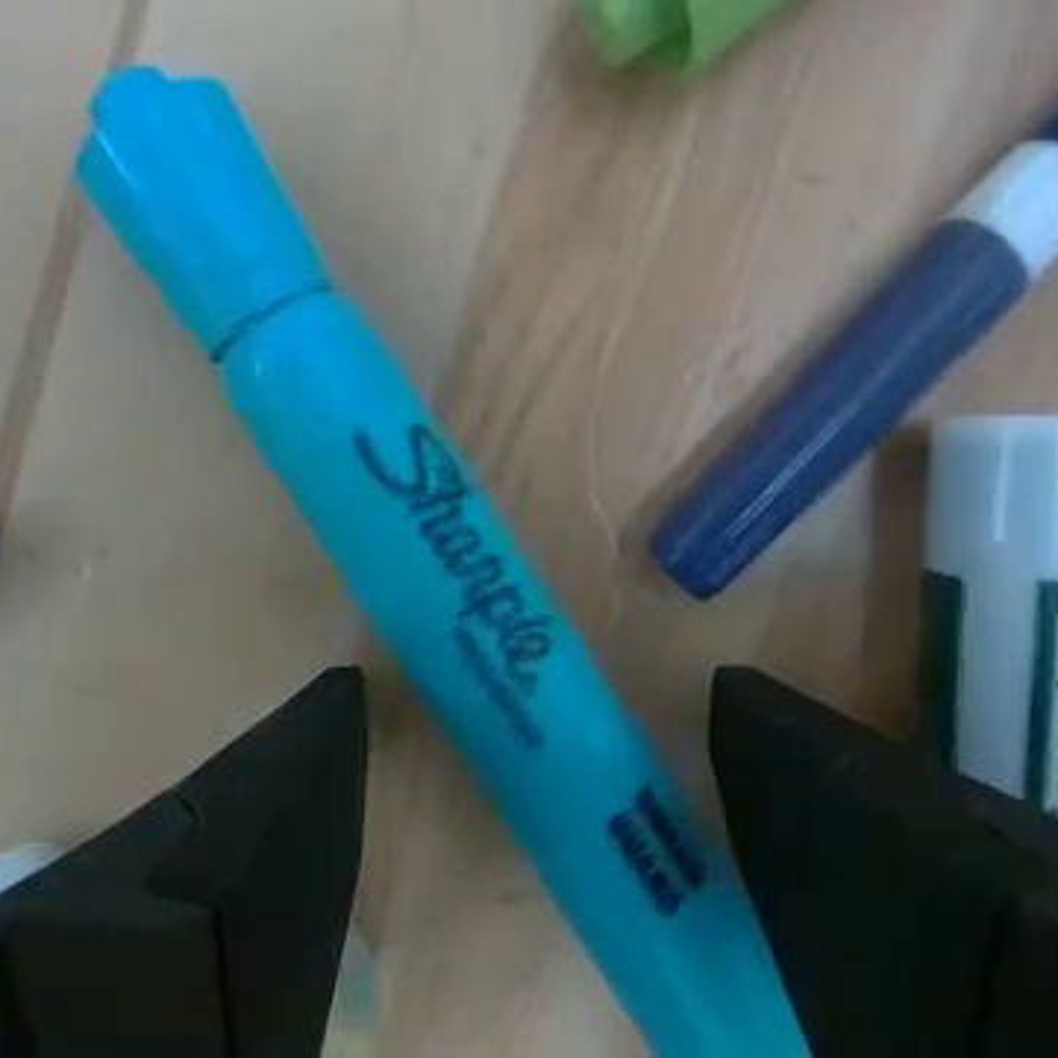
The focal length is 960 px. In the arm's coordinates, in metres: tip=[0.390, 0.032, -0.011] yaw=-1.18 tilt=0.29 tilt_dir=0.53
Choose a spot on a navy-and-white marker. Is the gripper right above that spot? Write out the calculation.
Navy-and-white marker: pixel (947, 295)
Where the gripper would land: (540, 693)
Error right in the image: about 0.039 m
Error up in the image: about 0.042 m
Image right, in the arm's axes = (cos(yaw), sin(yaw)) = (cos(-1.18), sin(-1.18)) = (0.381, -0.925)
Image up, in the arm's axes = (-sin(yaw), cos(yaw)) = (0.925, 0.381)
Move = error right * image right + error up * image up = 0.039 * (0.381, -0.925) + 0.042 * (0.925, 0.381) = (0.054, -0.020) m
Target = tip + move = (0.390, 0.032) + (0.054, -0.020) = (0.444, 0.012) m
Distance to move = sqrt(0.054^2 + (-0.020)^2) = 0.058 m
Lined up (within 0.02 m)? 0.058 >= 0.02, so no
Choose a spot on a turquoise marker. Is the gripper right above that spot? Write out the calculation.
Turquoise marker: pixel (445, 636)
Where the gripper would land: (540, 693)
Error right in the image: about -0.010 m
Error up in the image: about 0.010 m
Image right, in the arm's axes = (cos(yaw), sin(yaw)) = (cos(-1.18), sin(-1.18)) = (0.381, -0.925)
Image up, in the arm's axes = (-sin(yaw), cos(yaw)) = (0.925, 0.381)
Move = error right * image right + error up * image up = -0.010 * (0.381, -0.925) + 0.010 * (0.925, 0.381) = (0.005, 0.013) m
Target = tip + move = (0.390, 0.032) + (0.005, 0.013) = (0.395, 0.045) m
Distance to move = sqrt(0.005^2 + 0.013^2) = 0.014 m
Lined up (within 0.02 m)? 0.014 < 0.02, so yes
